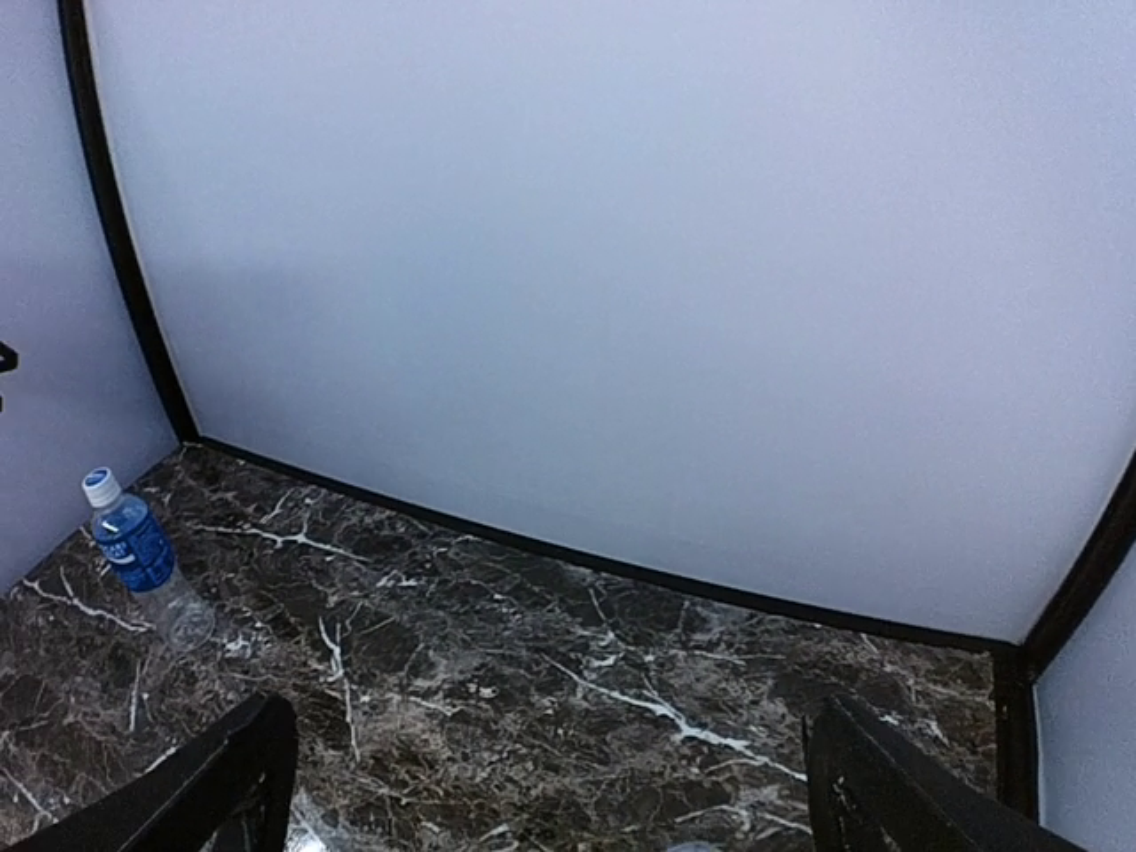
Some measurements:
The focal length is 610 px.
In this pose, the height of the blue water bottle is 20.4cm.
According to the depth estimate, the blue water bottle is 44.5cm from the camera.
